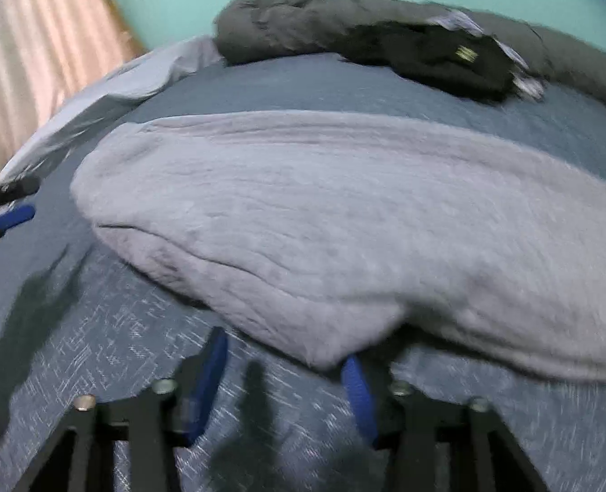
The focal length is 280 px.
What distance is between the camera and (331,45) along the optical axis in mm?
586

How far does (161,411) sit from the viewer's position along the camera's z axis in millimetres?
60

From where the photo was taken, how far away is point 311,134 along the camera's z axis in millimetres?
228

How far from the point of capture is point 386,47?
411 mm

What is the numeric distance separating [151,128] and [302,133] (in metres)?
0.19

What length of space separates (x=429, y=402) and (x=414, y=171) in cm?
15.0

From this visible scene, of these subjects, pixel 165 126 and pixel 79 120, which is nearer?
pixel 165 126

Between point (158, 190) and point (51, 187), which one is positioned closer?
point (158, 190)

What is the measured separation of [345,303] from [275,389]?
0.06 m

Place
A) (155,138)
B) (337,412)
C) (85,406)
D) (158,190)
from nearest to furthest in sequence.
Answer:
1. (85,406)
2. (337,412)
3. (158,190)
4. (155,138)

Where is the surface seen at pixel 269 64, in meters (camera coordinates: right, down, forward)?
(-0.079, -0.495, 0.634)

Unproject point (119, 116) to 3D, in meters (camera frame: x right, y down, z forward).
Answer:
(-0.567, -0.423, 0.668)

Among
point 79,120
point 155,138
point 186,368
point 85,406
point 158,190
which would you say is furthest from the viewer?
point 79,120

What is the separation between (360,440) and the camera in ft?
0.34

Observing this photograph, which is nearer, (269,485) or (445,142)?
(269,485)

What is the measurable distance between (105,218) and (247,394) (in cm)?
17.5

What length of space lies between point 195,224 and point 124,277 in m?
0.10

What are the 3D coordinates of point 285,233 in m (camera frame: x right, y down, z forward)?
(-0.009, -0.006, 0.135)

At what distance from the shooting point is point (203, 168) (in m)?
0.20

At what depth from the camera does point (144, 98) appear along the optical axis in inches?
28.36

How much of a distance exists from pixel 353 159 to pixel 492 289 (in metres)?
0.13

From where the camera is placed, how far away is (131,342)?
0.15 metres

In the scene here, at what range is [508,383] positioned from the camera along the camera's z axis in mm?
101
